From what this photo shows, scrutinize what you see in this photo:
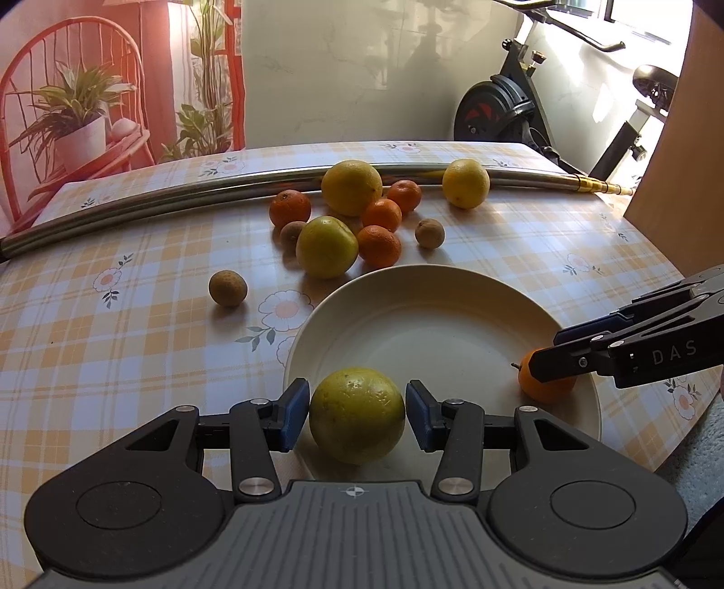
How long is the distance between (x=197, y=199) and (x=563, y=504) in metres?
0.372

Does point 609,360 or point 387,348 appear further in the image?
point 387,348

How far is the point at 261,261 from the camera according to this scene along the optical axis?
0.277 metres

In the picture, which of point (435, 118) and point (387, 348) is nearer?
point (387, 348)

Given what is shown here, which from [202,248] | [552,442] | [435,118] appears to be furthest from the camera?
[435,118]

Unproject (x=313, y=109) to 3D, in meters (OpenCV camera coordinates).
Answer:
(-0.180, -0.830, 1.247)

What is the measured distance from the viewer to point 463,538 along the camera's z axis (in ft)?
0.149

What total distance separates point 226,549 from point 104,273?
30.8 centimetres

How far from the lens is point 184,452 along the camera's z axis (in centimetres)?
6.8

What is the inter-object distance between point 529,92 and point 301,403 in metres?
1.300

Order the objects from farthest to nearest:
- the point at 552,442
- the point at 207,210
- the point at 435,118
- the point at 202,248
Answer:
the point at 435,118, the point at 207,210, the point at 202,248, the point at 552,442

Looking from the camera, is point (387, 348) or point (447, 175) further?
point (447, 175)

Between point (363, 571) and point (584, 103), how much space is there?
1.521 meters

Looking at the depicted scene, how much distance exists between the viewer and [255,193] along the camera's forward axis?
33.4 cm

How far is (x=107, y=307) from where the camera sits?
227 millimetres

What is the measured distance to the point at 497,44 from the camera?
1.194 meters

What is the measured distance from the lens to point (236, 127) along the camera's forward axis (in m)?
1.040

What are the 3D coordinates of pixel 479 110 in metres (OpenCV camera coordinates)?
(0.514, -0.814, 1.169)

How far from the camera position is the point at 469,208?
0.354 meters

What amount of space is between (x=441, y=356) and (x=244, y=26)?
1363mm

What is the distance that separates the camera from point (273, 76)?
1.087m

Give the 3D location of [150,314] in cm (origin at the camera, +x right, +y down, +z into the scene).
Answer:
(-15.9, 0.6, 22.8)

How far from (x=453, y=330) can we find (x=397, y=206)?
0.429 feet
